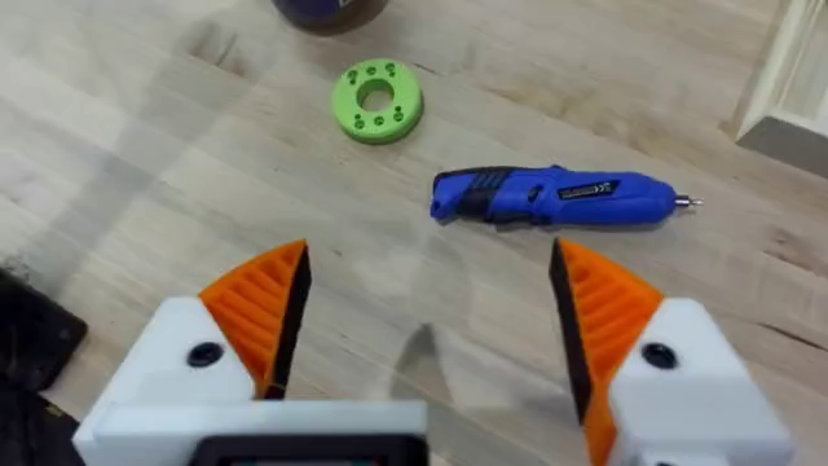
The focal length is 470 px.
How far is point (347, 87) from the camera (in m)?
0.470
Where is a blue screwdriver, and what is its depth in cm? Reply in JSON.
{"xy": [496, 194], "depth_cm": 40.4}
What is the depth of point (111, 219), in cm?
48.0
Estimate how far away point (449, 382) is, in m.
0.399
